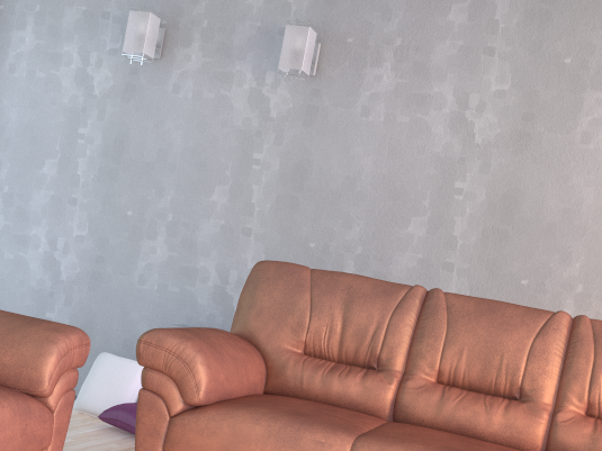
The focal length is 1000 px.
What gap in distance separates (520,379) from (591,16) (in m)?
1.95

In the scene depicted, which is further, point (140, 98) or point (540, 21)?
point (140, 98)

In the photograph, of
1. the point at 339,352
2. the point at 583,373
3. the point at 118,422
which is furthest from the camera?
the point at 118,422

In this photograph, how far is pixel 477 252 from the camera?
4856mm

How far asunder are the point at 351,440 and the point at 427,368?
69 cm

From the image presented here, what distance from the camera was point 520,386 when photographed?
3727 millimetres

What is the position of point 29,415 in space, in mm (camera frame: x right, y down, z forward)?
(-822, 576, 2947)

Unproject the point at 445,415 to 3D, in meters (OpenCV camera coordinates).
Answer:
(0.53, 0.70, 3.67)

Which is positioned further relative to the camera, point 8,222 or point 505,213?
point 8,222

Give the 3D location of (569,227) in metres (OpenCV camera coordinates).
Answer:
(1.24, 0.01, 4.75)

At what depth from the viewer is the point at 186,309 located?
5258 mm

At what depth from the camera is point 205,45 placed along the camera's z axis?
5360 mm

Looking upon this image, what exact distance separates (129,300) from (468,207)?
73.1 inches

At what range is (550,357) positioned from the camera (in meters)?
3.74

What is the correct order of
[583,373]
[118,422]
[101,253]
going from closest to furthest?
[583,373], [118,422], [101,253]

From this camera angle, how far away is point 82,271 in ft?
17.9

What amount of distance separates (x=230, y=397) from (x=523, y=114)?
215 centimetres

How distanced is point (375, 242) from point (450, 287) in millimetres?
431

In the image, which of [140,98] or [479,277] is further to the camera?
[140,98]

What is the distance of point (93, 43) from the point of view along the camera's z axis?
5557 millimetres

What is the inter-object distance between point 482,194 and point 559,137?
0.43 metres

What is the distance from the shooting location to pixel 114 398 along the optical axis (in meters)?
4.96

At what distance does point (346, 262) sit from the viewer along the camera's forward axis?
5035 mm
